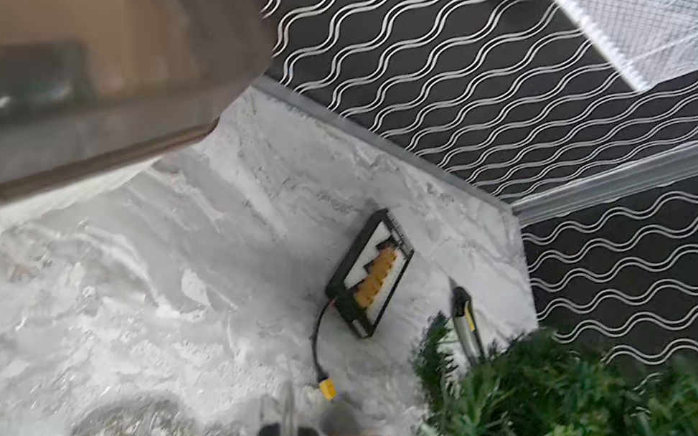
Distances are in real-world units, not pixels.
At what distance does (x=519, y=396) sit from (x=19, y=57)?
0.324m

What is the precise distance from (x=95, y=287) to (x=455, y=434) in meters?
0.274

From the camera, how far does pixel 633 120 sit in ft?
2.436

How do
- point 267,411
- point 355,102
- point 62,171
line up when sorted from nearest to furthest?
point 62,171
point 267,411
point 355,102

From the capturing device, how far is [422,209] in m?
0.704

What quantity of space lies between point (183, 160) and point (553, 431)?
1.116 feet

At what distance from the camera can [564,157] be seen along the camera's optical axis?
0.819 metres

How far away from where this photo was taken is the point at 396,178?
676mm

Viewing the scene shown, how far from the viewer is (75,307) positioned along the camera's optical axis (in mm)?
333

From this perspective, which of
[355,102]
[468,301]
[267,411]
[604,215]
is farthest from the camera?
[604,215]

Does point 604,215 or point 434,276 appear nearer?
point 434,276

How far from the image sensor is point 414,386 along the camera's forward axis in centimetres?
58.7

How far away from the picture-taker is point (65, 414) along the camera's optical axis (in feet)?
1.028

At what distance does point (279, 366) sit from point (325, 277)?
108 millimetres

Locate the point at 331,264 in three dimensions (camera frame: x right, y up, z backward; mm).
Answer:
(-23, -46, -537)

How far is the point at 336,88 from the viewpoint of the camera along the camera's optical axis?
0.614 meters

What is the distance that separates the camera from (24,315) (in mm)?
308

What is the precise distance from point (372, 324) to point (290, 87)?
28.7 centimetres

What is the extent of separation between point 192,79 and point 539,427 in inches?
10.55

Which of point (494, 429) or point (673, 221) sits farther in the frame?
point (673, 221)

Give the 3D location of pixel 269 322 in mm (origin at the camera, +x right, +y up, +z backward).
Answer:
(-78, -91, -457)

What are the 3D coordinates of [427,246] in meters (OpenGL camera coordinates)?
(0.104, -0.034, -0.686)

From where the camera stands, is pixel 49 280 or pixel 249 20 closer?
pixel 249 20
